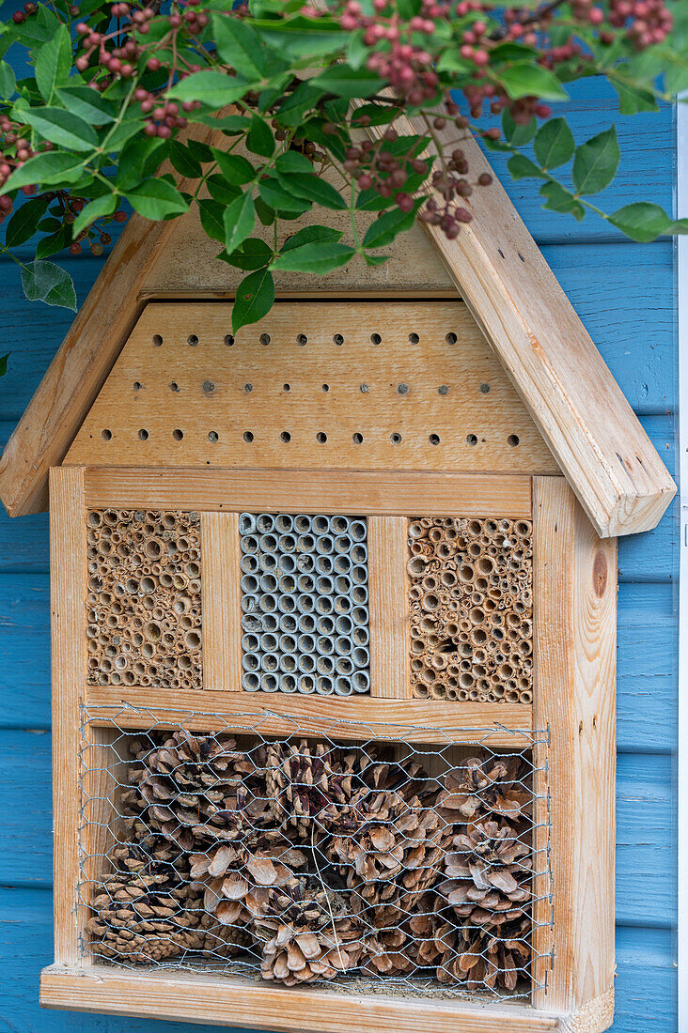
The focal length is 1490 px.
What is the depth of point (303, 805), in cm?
75.6
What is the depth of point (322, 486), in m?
0.750
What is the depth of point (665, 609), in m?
0.802
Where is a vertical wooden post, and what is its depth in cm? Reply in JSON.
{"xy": [575, 746], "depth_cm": 72.6}
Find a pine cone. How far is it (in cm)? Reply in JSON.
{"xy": [197, 791], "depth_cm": 78.3}
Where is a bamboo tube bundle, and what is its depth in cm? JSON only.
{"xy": [471, 609], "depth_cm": 73.4}
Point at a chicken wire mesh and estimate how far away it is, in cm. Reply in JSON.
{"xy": [316, 855], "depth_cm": 77.9}
